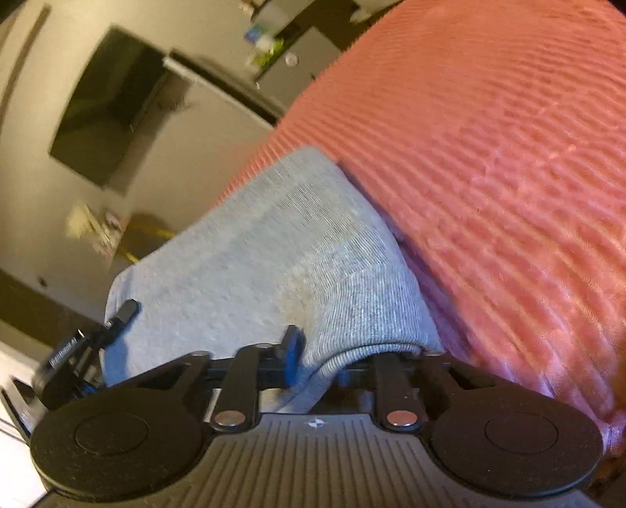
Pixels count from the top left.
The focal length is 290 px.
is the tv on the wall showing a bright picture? no, the tv's screen is dark.
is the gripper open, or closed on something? closed on the grey fabric
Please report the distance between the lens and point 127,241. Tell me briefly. Depth: 75 inches.
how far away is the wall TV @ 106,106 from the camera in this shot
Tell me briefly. The wall TV @ 106,106 sits about 50 inches away.
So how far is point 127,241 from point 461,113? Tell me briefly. 91 inches
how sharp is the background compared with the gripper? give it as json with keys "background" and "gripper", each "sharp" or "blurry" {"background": "blurry", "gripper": "sharp"}
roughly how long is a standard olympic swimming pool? 50 metres
